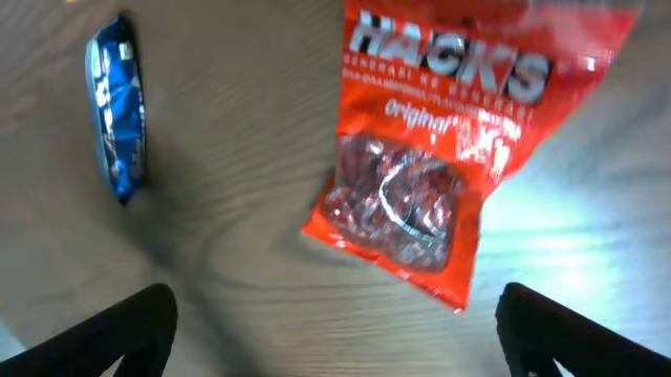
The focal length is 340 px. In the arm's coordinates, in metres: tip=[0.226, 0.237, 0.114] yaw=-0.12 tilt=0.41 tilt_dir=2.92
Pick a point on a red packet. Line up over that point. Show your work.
Red packet: pixel (419, 157)
Spot straight below the gripper: (406, 191)
Gap right in the image: about 0.005 m
Gap up in the image: about 0.019 m
Image right, in the arm's axes = (cos(yaw), sin(yaw)) = (cos(-0.12), sin(-0.12)) = (0.993, -0.120)
Image up, in the arm's axes = (-sin(yaw), cos(yaw)) = (0.120, 0.993)
Move = gap right * image right + gap up * image up = 0.005 * (0.993, -0.120) + 0.019 * (0.120, 0.993) = (0.007, 0.018) m
New position = tip + move = (0.226, 0.237) + (0.007, 0.018) = (0.233, 0.255) m
Length of the move = sqrt(0.007^2 + 0.018^2) = 0.019 m
Already lined up (within 0.02 m)? 0.019 < 0.02, so yes
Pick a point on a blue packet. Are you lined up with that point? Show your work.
Blue packet: pixel (115, 105)
Spot straight below the gripper: (406, 191)
Gap right in the image: about -0.225 m
Gap up in the image: about 0.028 m
Image right, in the arm's axes = (cos(yaw), sin(yaw)) = (cos(-0.12), sin(-0.12)) = (0.993, -0.120)
Image up, in the arm's axes = (-sin(yaw), cos(yaw)) = (0.120, 0.993)
Move = gap right * image right + gap up * image up = -0.225 * (0.993, -0.120) + 0.028 * (0.120, 0.993) = (-0.220, 0.055) m
New position = tip + move = (0.226, 0.237) + (-0.220, 0.055) = (0.006, 0.292) m
Length of the move = sqrt((-0.220)^2 + 0.055^2) = 0.227 m
Lined up (within 0.02 m)? 0.227 >= 0.02, so no
